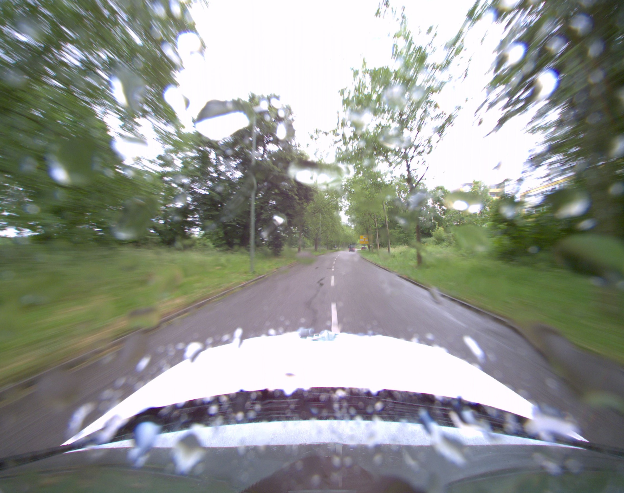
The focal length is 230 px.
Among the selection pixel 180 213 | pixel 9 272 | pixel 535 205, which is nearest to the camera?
pixel 9 272

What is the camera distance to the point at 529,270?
794 cm

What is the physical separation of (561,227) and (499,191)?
2871 millimetres

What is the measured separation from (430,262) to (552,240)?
5924 mm

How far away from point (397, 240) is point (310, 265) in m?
23.7

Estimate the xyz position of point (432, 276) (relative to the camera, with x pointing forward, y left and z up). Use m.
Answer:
(9.75, -4.87, -1.30)

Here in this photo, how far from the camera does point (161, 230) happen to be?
31427mm

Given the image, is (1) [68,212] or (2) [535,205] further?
(2) [535,205]

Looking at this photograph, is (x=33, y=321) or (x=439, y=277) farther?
(x=439, y=277)

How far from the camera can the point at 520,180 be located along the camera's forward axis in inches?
399

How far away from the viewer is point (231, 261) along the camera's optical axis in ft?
50.2

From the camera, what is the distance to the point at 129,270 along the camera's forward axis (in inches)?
312

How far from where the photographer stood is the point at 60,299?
519 centimetres

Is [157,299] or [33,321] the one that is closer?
[33,321]

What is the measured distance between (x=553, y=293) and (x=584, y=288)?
5.13 feet

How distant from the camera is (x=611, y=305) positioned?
14.9 ft

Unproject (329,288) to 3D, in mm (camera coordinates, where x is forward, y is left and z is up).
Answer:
(8235, -477, -1502)

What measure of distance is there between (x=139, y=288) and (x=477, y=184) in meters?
51.2

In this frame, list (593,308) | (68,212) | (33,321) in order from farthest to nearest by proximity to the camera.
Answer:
1. (68,212)
2. (593,308)
3. (33,321)

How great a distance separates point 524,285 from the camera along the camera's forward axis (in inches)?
281

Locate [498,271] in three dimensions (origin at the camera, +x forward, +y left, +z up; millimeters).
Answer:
(9371, -7319, -1039)

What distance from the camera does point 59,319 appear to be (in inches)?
158

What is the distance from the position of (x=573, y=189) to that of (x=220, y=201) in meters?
20.8
